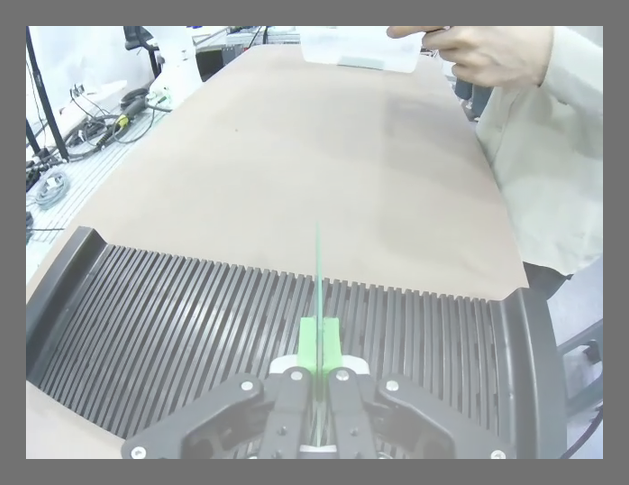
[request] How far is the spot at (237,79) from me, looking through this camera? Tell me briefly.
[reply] The z-distance from the camera to the spot at (237,79) is 692 millimetres.
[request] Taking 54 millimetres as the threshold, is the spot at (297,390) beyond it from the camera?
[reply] yes
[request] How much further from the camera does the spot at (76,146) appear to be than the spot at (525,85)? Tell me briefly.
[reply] The difference in camera distance, the spot at (76,146) minus the spot at (525,85), is 587 millimetres.
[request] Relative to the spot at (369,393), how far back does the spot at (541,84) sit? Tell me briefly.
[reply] The depth of the spot at (541,84) exceeds that of the spot at (369,393) by 116 millimetres.
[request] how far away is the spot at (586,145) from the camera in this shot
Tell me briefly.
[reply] The spot at (586,145) sits 285 millimetres from the camera.
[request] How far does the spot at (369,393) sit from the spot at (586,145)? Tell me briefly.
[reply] Going straight from the spot at (586,145) to the spot at (369,393) covers 410 millimetres.
